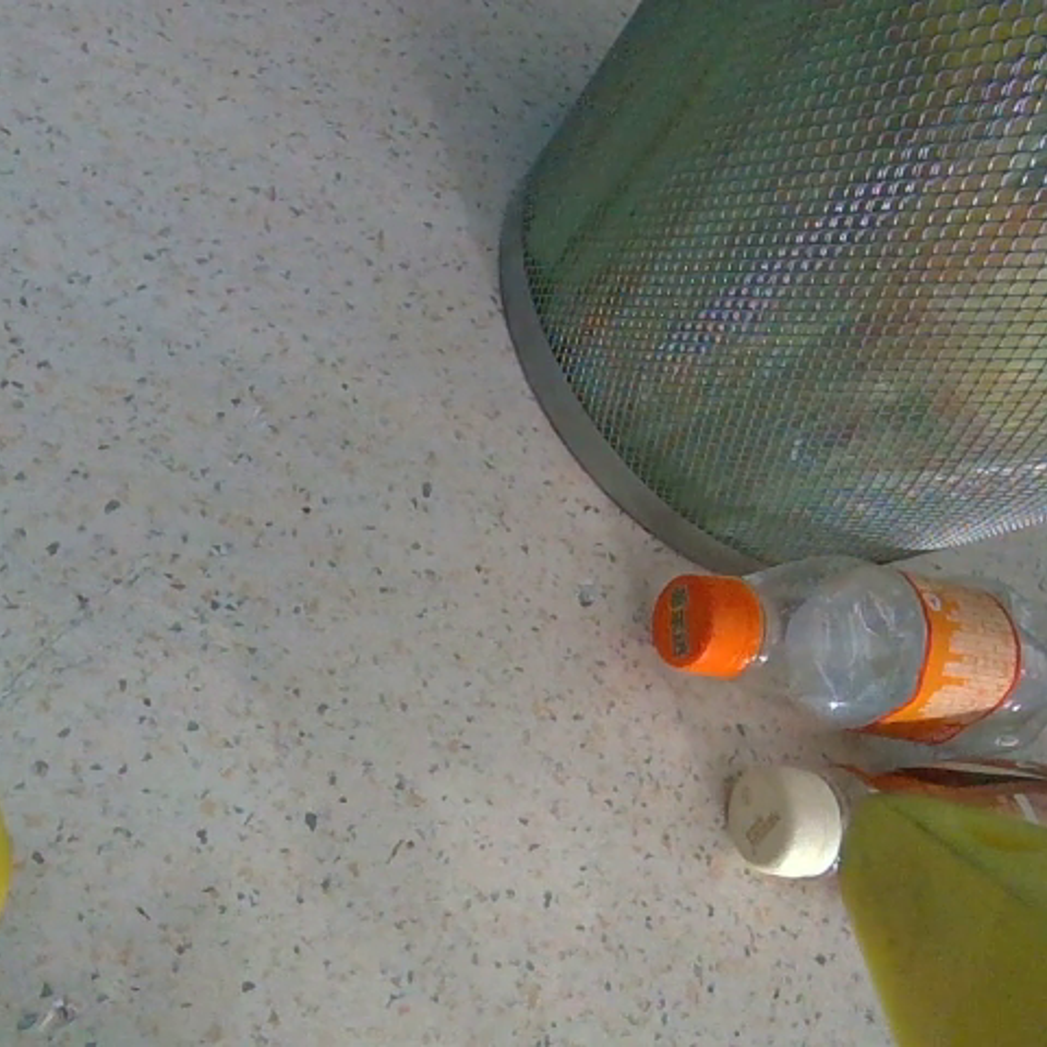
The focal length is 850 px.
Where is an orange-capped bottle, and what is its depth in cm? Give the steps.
Location: (886, 653)
Edges: (858, 728), (889, 568)
Size in pixels = √((889 − 858)² + (728 − 568)²) = 163 px
Real size ≈ 5.1 cm
Distance = focal length × real size ÷ size in pixels = 850 × 5.1 ÷ 163 = 26.6 cm
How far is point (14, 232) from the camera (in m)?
0.239
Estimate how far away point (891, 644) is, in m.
0.253
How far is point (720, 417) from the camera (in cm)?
25.0
